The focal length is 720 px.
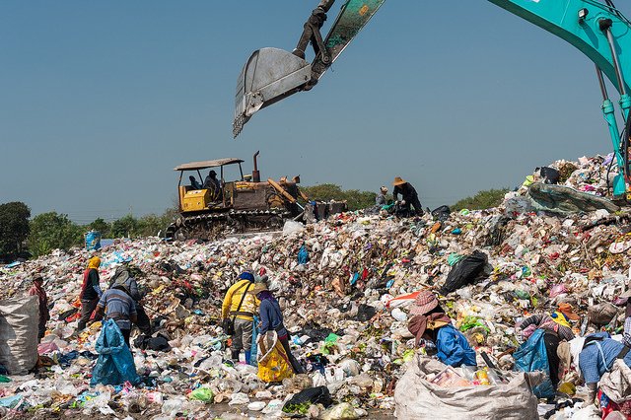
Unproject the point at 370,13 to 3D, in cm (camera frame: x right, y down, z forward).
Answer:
(67, -241, 877)

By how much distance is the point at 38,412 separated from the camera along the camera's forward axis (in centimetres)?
662

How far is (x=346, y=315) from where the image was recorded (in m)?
11.1

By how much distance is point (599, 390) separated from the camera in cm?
494

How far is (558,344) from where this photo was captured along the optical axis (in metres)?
6.51

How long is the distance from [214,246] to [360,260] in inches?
250

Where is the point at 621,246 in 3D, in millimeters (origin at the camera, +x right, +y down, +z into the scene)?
(3946, 477, 9227)

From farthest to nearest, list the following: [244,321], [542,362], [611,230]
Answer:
[611,230]
[244,321]
[542,362]

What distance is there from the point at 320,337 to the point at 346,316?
4.37ft

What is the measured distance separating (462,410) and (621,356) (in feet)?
4.97

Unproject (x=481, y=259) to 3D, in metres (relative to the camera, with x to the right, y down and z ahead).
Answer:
(2.40, 0.72, 10.32)

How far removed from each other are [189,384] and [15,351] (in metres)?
2.06

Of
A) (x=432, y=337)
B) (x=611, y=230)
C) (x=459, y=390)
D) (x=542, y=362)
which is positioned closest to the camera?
(x=459, y=390)

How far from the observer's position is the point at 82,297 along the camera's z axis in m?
11.4

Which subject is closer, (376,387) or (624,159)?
(376,387)

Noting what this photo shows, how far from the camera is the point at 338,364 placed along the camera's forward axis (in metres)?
8.09

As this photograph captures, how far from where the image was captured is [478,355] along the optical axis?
7.68 meters

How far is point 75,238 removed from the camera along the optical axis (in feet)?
131

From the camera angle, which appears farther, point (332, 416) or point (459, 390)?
point (332, 416)

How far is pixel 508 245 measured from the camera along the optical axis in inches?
442

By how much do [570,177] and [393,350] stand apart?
804 centimetres

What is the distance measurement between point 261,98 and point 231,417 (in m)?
3.72
